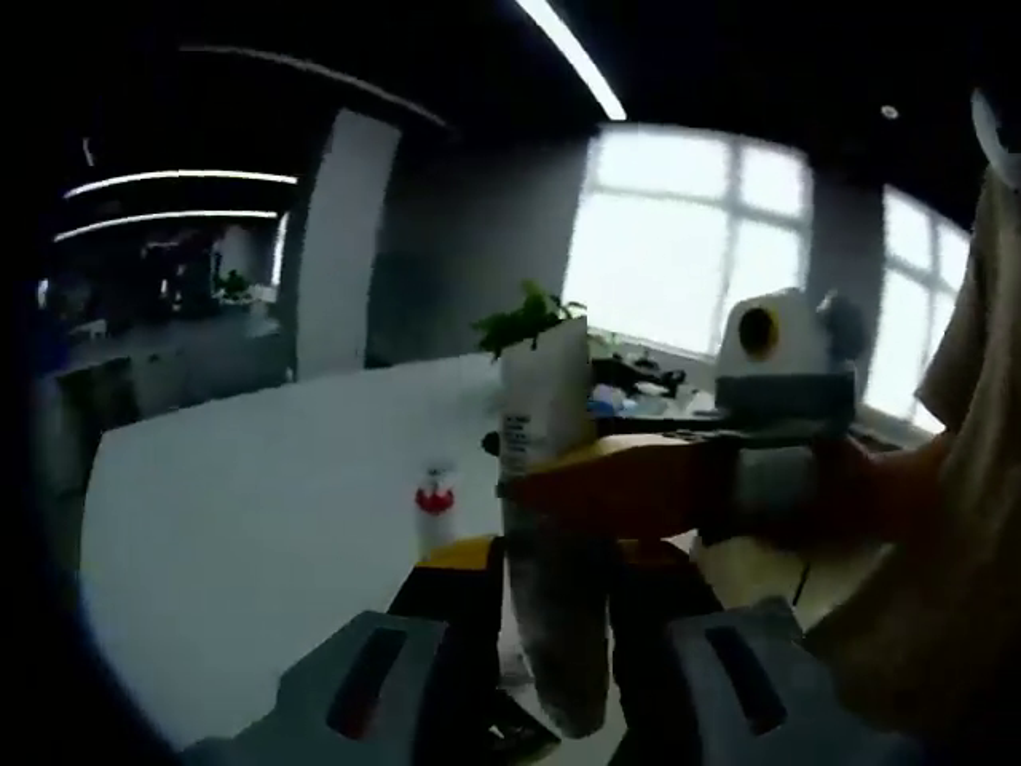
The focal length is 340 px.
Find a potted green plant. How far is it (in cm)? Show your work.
Pixel: (525, 318)
Endpoints: (479, 345), (553, 296)
Size in pixels = √((553 - 479)² + (345 - 296)²) = 89 px
Real size ≈ 29.7 cm
Distance = focal length · real size / size in pixels = 340 · 29.7 / 89 = 113.5 cm
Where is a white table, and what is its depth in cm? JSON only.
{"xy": [272, 529], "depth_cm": 35.2}
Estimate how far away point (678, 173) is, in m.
1.912
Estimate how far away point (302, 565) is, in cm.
31.8
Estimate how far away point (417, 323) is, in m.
3.074
